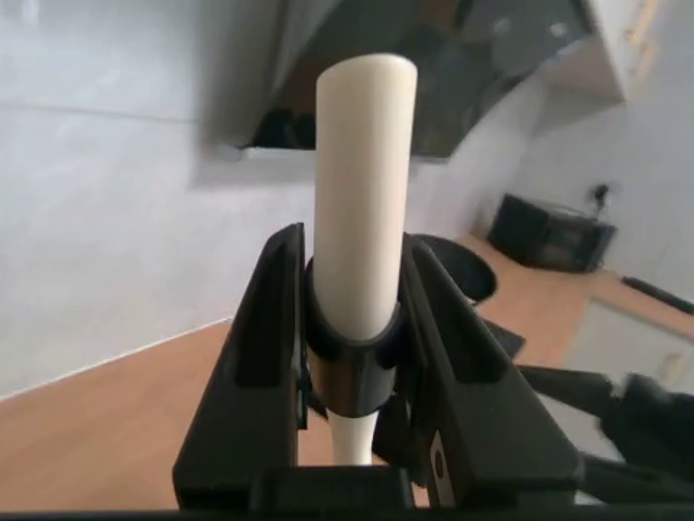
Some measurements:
Comparing point x=236, y=230 and point x=166, y=243, the more distant object is point x=236, y=230.
Point x=657, y=81 appears at a camera distance of 182.5 cm.
Weighing point x=45, y=55 against point x=654, y=227 for camera distance, the nearer is point x=45, y=55.
In camera coordinates, point x=268, y=175 has a depth of 86.4 cm.
The Euclidean distance from point x=45, y=55 to point x=133, y=482 measures 49.5 cm.
The camera is separated from point x=133, y=482 by 54.4 cm.
